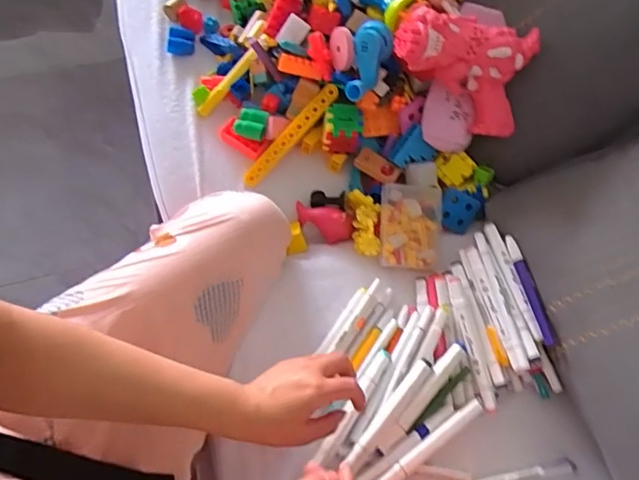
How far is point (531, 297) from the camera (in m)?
0.58
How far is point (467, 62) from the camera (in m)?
0.60
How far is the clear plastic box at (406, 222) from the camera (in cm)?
66.4
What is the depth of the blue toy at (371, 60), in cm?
66.1
